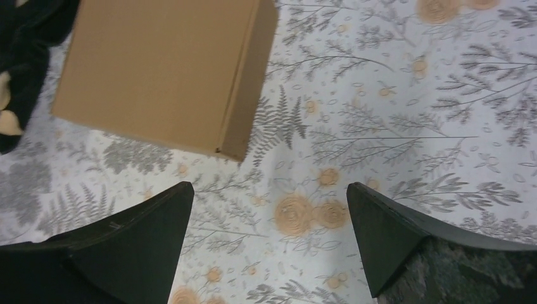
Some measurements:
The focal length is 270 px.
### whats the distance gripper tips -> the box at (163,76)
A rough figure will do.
I estimate 22 cm.

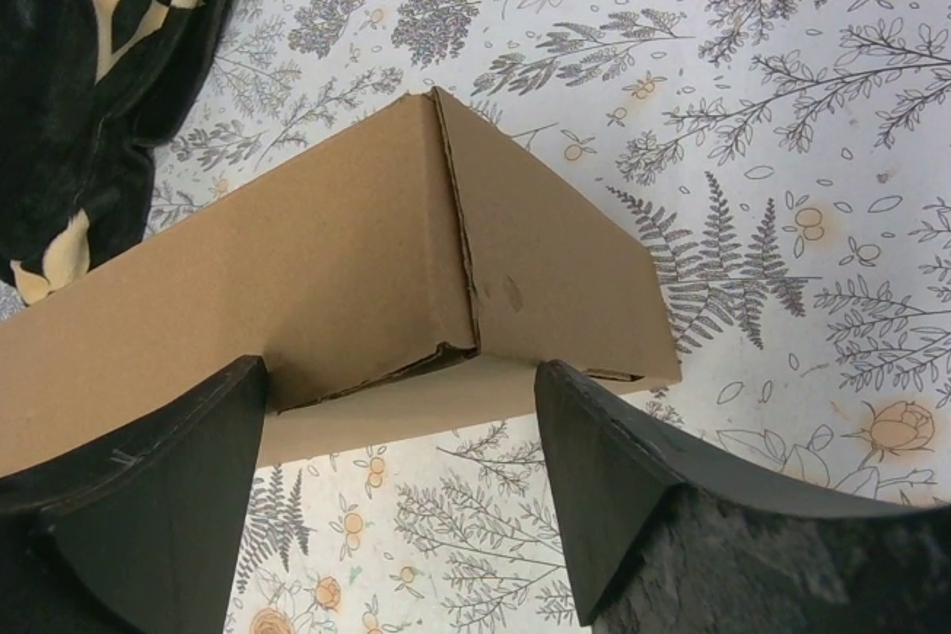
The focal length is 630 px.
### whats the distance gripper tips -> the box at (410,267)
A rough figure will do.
I estimate 3 cm.

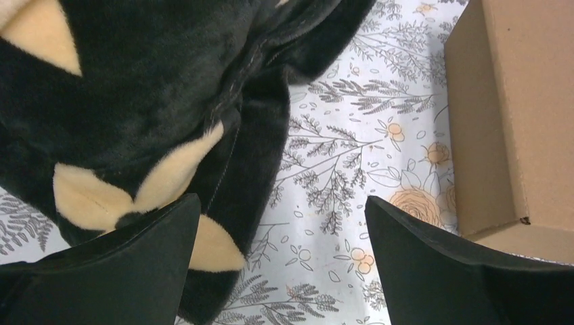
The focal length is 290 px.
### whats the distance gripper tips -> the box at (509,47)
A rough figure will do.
I estimate 18 cm.

